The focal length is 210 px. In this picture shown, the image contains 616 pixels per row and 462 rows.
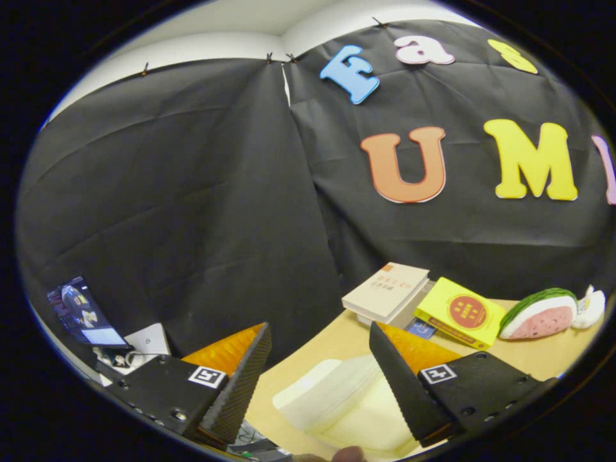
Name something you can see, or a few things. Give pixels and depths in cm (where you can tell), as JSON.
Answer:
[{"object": "watermelon-slice toy", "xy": [539, 313]}, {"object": "counter", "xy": [317, 350], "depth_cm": 50.4}, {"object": "yellow packet", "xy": [460, 312], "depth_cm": 39.1}]

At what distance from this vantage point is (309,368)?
17.12 inches

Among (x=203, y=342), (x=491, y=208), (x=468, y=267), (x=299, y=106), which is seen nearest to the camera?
(x=491, y=208)

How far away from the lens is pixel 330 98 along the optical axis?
30.44 inches

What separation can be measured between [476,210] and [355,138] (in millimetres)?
582

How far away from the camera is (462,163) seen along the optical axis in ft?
1.69

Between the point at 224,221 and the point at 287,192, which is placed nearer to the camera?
the point at 224,221

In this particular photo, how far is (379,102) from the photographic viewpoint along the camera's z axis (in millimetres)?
644

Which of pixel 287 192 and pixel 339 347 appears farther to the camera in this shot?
pixel 287 192

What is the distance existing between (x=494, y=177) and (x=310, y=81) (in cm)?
96.2

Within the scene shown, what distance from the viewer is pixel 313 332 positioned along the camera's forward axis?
0.96 meters

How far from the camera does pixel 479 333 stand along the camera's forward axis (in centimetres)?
31.3

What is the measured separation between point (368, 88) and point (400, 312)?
3.140 ft

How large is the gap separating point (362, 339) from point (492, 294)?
0.56m

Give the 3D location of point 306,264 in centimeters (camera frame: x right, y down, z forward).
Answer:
(-0.8, 17.2, 91.6)

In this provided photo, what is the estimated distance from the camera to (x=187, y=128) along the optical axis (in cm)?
58.5

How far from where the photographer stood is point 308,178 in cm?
90.5

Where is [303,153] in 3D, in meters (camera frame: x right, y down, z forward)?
(-0.024, -0.409, 0.895)
